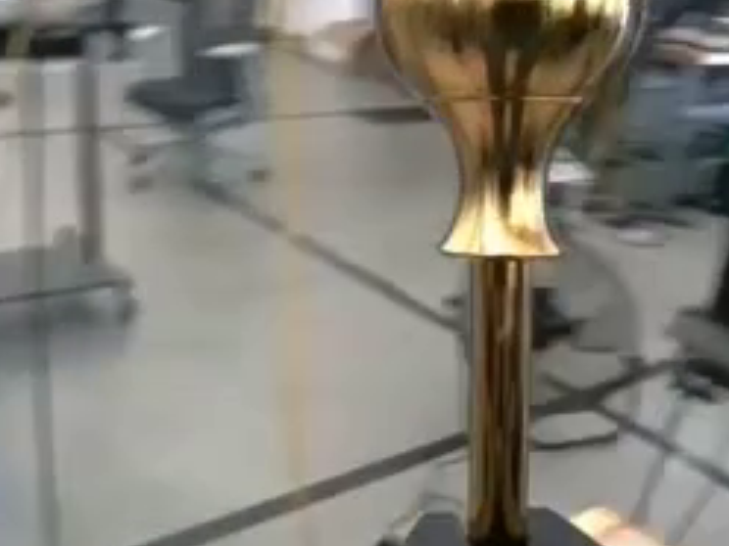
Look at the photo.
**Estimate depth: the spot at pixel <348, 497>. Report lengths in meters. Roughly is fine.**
2.5

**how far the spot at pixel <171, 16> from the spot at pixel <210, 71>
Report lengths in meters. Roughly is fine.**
0.3

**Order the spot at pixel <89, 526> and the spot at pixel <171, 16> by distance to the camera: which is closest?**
spot at pixel <89, 526>

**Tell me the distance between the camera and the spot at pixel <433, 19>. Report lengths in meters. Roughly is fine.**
0.1

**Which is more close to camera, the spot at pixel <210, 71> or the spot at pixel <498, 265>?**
spot at pixel <498, 265>

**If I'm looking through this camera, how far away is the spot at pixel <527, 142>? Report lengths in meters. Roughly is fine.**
0.1

